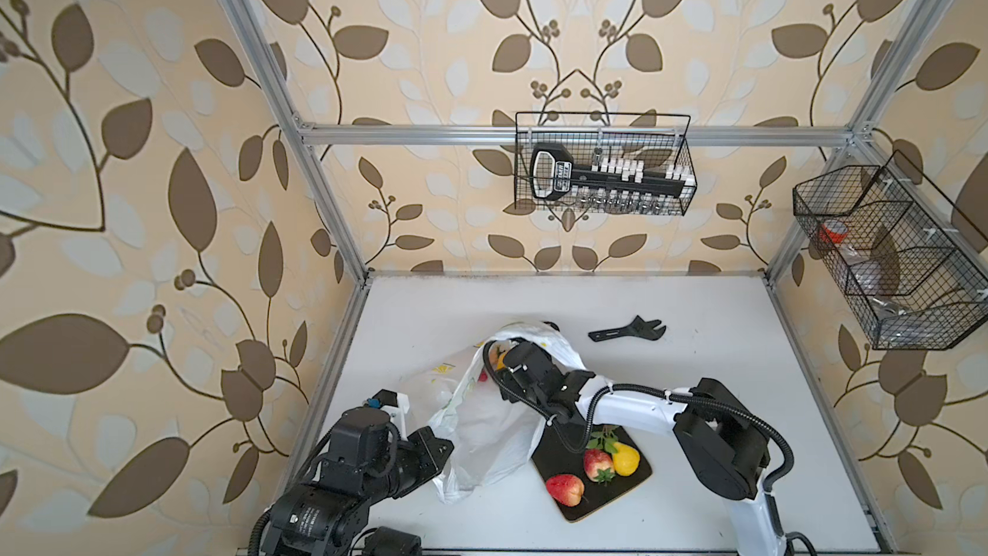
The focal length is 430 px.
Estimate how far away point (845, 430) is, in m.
0.977
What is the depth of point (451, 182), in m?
1.045
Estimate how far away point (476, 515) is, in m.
1.087
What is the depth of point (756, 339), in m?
1.092
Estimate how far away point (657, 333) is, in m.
1.088
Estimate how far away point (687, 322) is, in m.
1.126
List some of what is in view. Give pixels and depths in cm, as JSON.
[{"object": "small yellow fake lemon", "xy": [627, 459], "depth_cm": 83.8}, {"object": "black socket set holder", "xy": [554, 172], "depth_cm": 85.5}, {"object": "clear bottle red cap", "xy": [884, 308], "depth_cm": 73.3}, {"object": "black adjustable wrench", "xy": [651, 330], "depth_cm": 109.5}]
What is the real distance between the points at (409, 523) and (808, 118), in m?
1.162
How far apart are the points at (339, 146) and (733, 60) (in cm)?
84.9
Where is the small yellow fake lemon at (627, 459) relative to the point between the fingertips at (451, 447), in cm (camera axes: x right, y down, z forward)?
31.3, 6.6, 14.2
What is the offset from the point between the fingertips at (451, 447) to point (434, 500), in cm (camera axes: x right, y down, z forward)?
-1.2, 5.8, -6.4
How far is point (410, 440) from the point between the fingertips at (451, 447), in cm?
10.6
